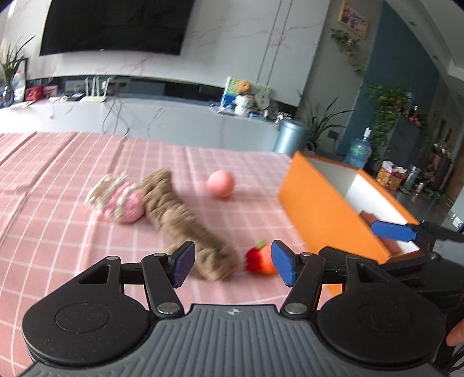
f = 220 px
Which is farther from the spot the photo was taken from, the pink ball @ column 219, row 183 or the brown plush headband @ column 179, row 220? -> the pink ball
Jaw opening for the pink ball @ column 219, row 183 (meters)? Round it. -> 0.05 m
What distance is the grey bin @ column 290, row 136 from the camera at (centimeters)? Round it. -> 152 cm
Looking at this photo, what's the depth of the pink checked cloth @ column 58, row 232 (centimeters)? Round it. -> 24 cm
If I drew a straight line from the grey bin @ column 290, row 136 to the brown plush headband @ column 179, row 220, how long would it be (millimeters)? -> 1453 mm
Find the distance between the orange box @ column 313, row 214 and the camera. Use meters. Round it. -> 0.35 m
